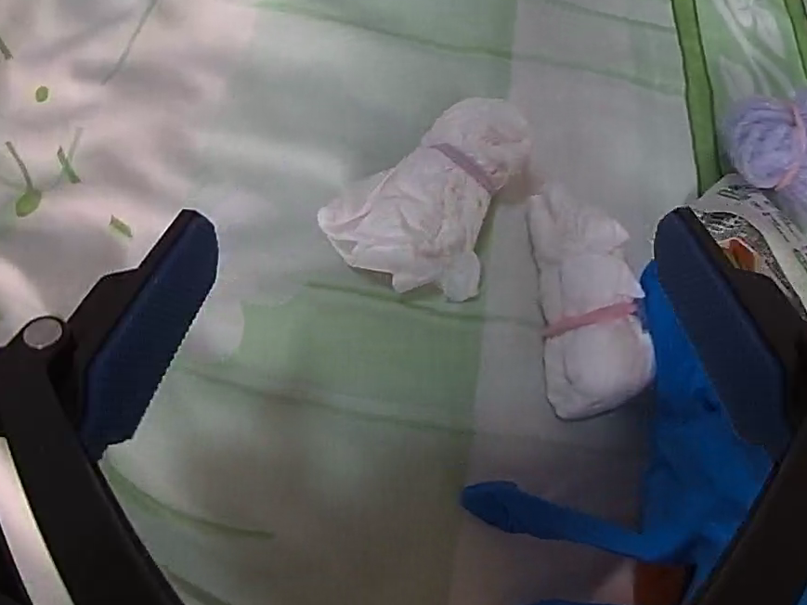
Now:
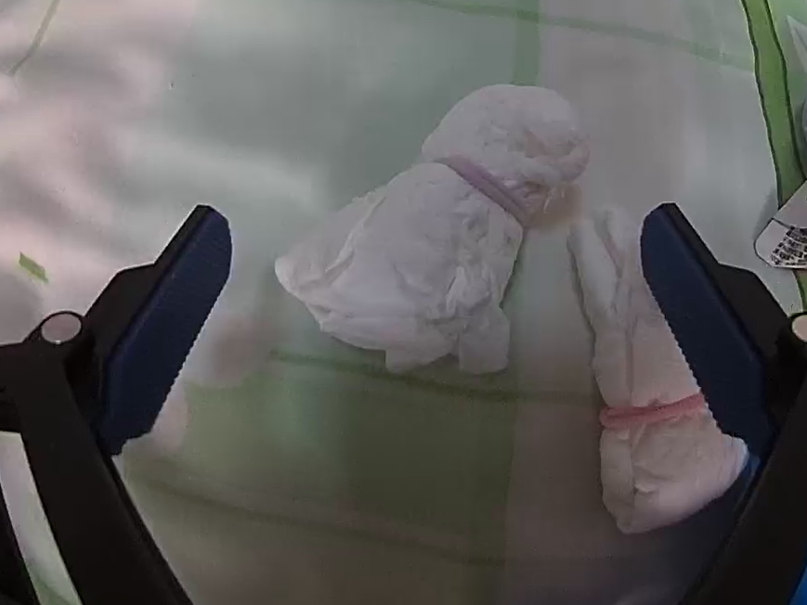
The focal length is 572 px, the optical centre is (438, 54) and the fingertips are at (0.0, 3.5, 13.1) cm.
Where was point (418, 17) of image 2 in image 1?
[418, 52]
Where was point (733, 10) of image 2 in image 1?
[671, 50]
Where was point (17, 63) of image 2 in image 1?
[107, 75]
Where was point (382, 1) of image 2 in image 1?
[392, 39]
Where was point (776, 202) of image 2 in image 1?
[695, 194]
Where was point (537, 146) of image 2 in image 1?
[500, 137]
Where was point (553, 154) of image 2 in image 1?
[510, 142]
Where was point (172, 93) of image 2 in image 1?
[233, 101]
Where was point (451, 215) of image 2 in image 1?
[440, 181]
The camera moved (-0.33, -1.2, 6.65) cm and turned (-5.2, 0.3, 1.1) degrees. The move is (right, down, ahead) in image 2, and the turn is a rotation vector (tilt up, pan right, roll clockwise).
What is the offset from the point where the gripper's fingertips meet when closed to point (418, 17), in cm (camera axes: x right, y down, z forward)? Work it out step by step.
In image 1: (418, 52)
Lens distortion: small
Without the rotation = (418, 52) rotated by (5.2, -0.3, -1.1) degrees = (414, 0)
Shift in y = 0 − 17 = -17 px
Pixels from centre = 0 − 54 = -54 px
Depth = (focal length × move down − pixels from centre × move ahead) / shift = (572 × (-1.2) − (-54) × 6.65) / (-17) = (-686.4 − (-359.1)) / (-17) = -327.3 / (-17) = 19.3 cm
Right of the camera = (x − centre x) × depth / focal length = (418 − 438) × 19.3 / 572 = -0.7 cm
Down from the camera = (y − centre y) × depth / focal length = (17 − 54) × 19.3 / 572 = -1.2 cm
Offset = (right, down, depth) − fingertips = (-0.7, -1.2, 19.3) − (0.0, 3.5, 13.1) = (-0.7, -4.7, 6.2) cm
If I closed now, would that point be between the fingertips? no
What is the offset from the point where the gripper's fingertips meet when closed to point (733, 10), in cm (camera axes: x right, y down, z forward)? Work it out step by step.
In image 1: (671, 50)
Lens distortion: too large to triangulate
Depth by eye ≈ 21.7 cm
Right of the camera ≈ 12.4 cm
Down from the camera ≈ -1.8 cm
Offset = (right, down, depth) − fingertips = (12.4, -1.8, 21.7) − (0.0, 3.5, 13.1) = (12.4, -5.3, 8.6) cm
If I closed now, would that point be between the fingertips? no
